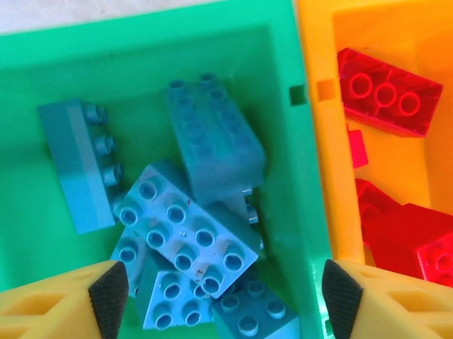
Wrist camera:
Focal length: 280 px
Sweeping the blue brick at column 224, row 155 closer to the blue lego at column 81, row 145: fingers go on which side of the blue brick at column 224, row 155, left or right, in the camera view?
right
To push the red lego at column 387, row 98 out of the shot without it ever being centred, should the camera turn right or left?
left
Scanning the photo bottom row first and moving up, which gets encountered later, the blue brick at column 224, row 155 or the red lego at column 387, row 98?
the red lego
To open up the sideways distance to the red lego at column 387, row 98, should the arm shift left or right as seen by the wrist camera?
left
